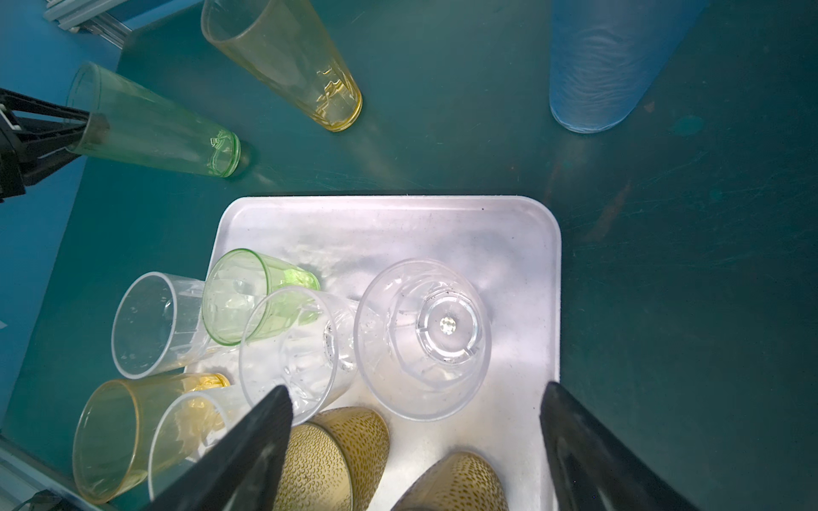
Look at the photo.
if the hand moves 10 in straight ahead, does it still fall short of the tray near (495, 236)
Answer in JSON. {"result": false}
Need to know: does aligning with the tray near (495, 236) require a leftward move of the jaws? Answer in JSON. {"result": false}
